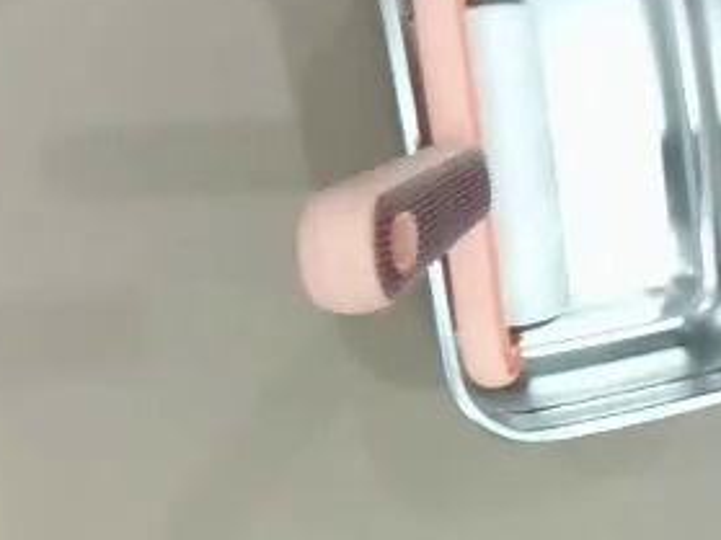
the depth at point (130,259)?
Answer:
Its depth is about 32.1cm.
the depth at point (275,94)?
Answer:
Its depth is about 31.8cm.
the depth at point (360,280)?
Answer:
Its depth is about 16.9cm.
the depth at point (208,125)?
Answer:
Its depth is about 31.7cm.
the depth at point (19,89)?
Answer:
Its depth is about 30.7cm.
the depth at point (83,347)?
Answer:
Its depth is about 32.4cm.
